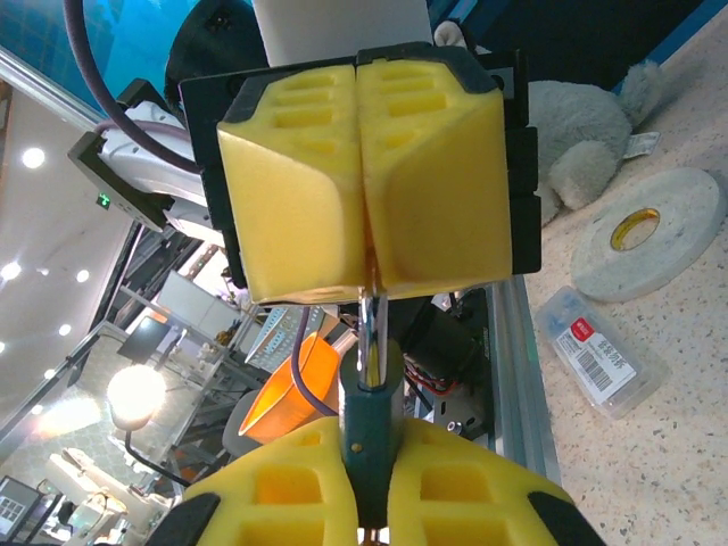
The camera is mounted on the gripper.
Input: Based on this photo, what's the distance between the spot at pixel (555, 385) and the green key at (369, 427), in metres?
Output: 0.308
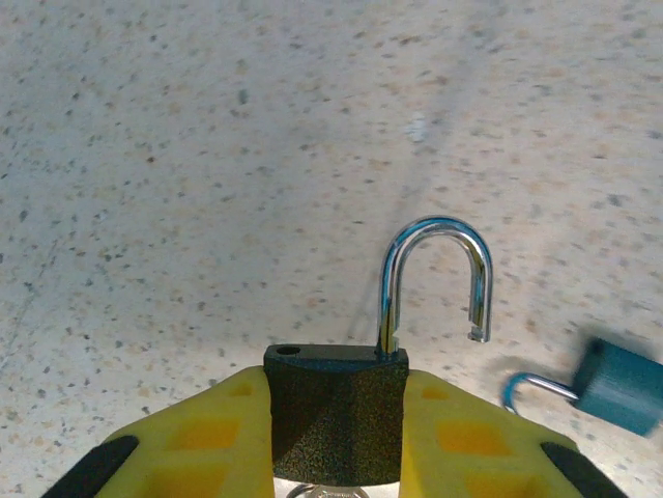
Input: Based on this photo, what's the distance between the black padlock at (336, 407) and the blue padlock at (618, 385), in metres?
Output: 0.101
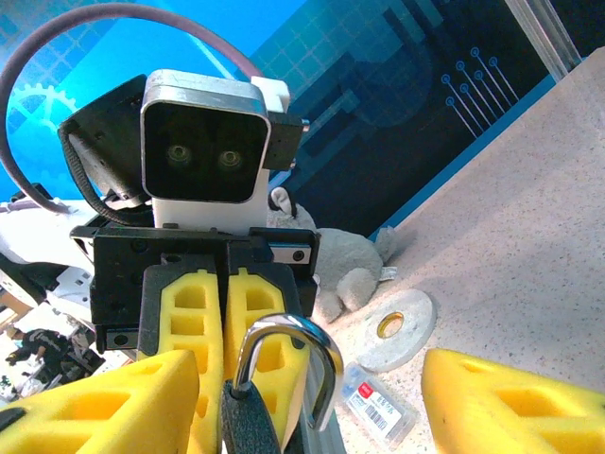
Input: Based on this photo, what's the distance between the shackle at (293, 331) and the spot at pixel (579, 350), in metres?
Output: 0.316
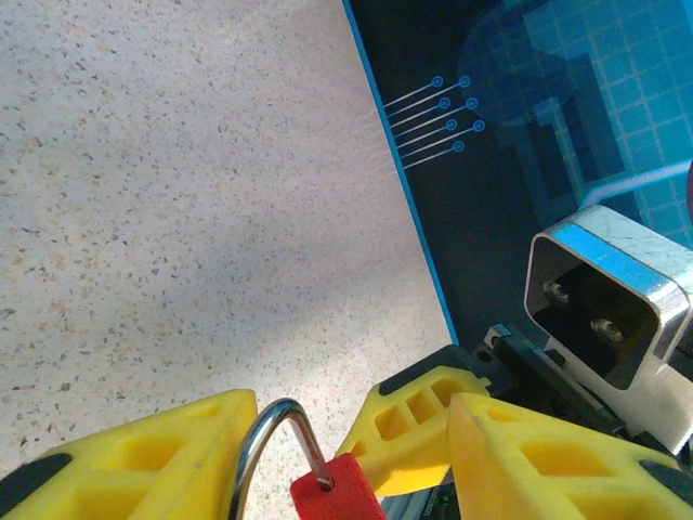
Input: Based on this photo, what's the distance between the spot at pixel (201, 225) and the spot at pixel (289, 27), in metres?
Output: 0.305
